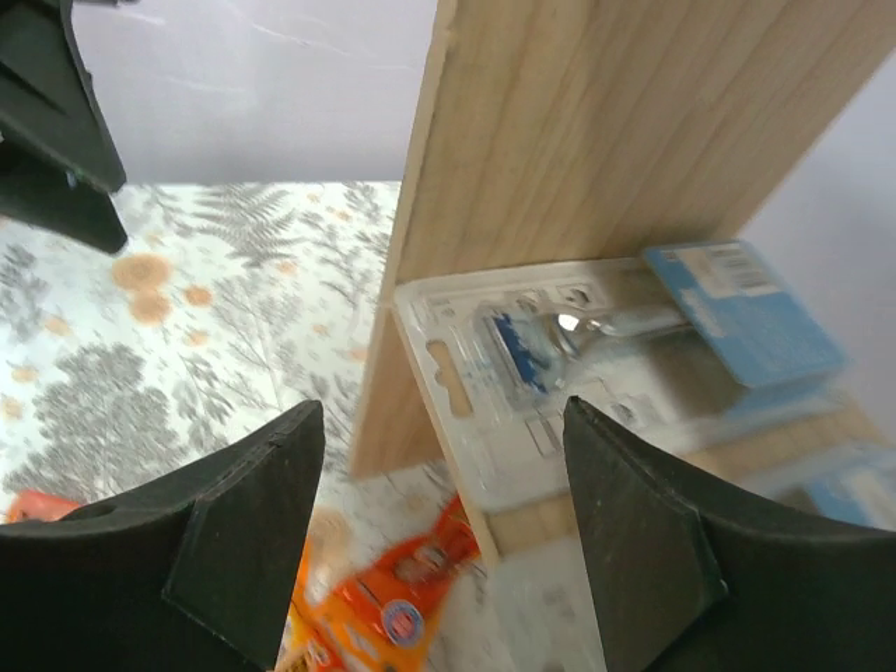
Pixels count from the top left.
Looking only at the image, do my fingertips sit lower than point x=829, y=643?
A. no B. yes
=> A. no
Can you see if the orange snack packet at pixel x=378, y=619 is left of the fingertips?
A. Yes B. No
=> A. Yes
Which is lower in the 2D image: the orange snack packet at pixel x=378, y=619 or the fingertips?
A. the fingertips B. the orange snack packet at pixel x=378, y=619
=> B. the orange snack packet at pixel x=378, y=619
